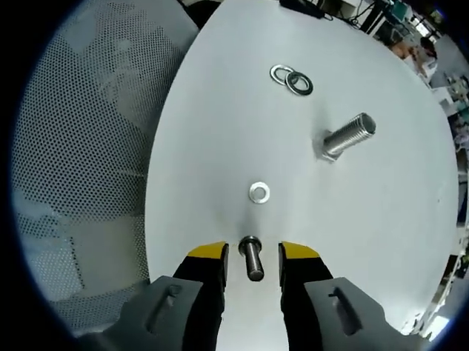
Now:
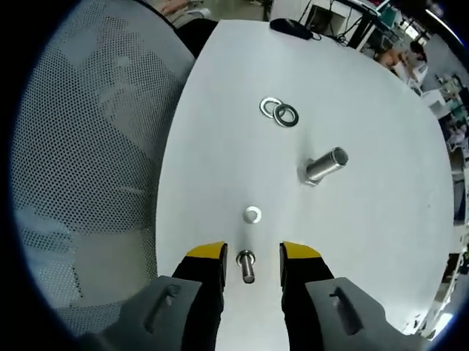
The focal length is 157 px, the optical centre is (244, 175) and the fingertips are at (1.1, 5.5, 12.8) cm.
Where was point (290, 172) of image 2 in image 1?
[303, 145]
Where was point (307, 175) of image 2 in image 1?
[325, 148]
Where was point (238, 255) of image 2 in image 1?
[241, 242]
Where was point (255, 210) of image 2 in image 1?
[263, 187]
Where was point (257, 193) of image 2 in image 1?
[263, 171]
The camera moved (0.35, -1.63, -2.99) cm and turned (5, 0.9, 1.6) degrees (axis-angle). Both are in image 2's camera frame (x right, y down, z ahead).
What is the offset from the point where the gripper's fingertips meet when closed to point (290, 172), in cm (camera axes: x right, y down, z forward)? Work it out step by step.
Same point in image 1: (303, 145)
Lens distortion: too large to triangulate
Depth ~ 18.6 cm
Right of the camera ~ 5.6 cm
Down from the camera ~ -0.3 cm
From the fingertips = (right, down, depth) - fingertips = (5.6, -0.3, 18.6) - (1.1, 5.5, 12.8) = (4.5, -5.8, 5.8) cm
If I closed now, would that point be between the fingertips? no
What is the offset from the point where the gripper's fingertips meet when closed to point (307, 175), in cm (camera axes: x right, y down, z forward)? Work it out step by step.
Same point in image 1: (325, 148)
Lens distortion: too large to triangulate
Depth ~ 17.3 cm
Right of the camera ~ 7.4 cm
Down from the camera ~ 0.0 cm
From the fingertips = (right, down, depth) - fingertips = (7.4, 0.0, 17.3) - (1.1, 5.5, 12.8) = (6.3, -5.5, 4.5) cm
If I closed now, would that point be between the fingertips? no
